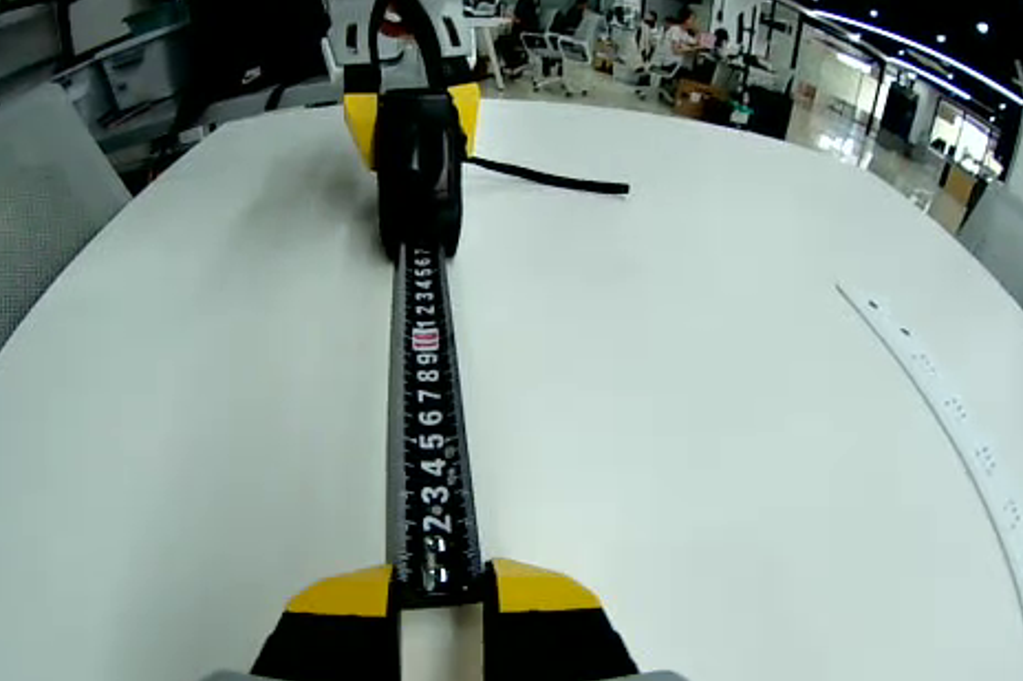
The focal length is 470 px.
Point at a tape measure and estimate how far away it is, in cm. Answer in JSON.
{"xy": [433, 538], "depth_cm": 12.4}
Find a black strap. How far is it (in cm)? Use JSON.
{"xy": [497, 166], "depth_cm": 34.2}
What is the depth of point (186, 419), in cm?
17.0
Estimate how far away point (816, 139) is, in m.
3.38
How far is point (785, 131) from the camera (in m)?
3.39
